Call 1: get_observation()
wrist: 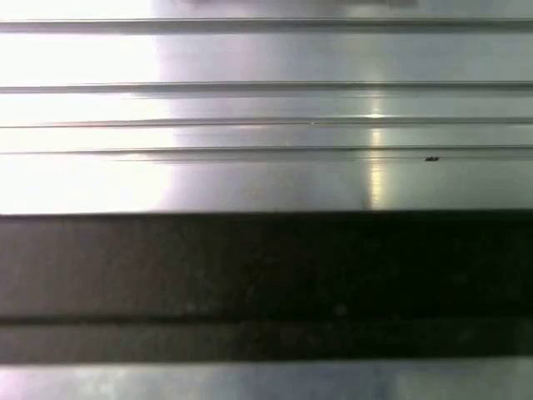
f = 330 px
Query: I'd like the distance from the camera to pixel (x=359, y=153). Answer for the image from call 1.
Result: About 0.204 metres.
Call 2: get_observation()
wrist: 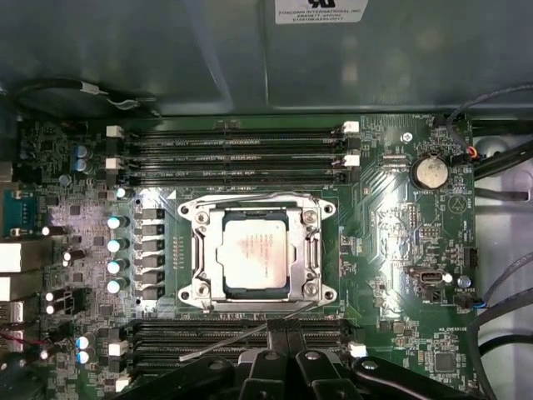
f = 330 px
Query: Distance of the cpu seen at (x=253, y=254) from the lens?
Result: It's 0.208 metres away.
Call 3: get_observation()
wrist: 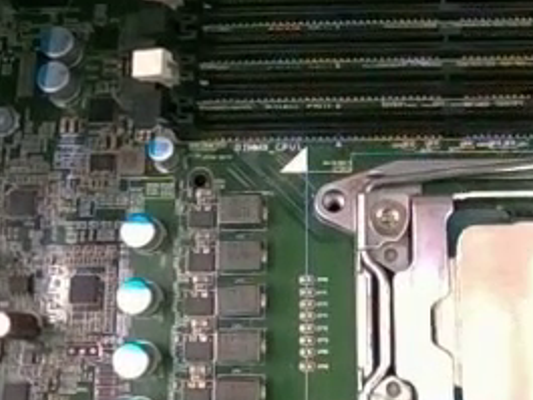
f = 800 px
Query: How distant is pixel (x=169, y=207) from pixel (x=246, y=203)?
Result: About 0.020 metres.
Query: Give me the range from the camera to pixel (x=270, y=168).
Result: Roughly 0.192 metres from the viewpoint.
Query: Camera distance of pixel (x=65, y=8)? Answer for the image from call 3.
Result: Estimated at 0.207 metres.
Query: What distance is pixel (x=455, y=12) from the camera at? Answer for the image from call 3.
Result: I'd say 0.193 metres.
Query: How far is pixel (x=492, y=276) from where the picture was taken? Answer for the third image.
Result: It's 0.174 metres away.
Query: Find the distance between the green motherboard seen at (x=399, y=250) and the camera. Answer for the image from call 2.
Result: Around 0.215 metres.
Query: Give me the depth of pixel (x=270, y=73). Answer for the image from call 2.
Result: It's roughly 0.161 metres from the lens.
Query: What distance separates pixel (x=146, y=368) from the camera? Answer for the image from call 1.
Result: 0.172 metres from the camera.
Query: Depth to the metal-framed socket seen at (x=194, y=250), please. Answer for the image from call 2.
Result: It's about 0.213 metres away.
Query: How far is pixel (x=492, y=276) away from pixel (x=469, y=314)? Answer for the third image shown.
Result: Approximately 0.010 metres.
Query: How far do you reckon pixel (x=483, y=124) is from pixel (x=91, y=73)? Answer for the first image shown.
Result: Looks like 0.245 metres.
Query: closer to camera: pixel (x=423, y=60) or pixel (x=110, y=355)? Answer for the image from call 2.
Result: Pixel (x=423, y=60) is nearer.
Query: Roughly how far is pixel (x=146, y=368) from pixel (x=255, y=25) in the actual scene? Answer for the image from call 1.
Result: 0.205 metres or so.
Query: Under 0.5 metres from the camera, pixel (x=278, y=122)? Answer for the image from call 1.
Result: yep
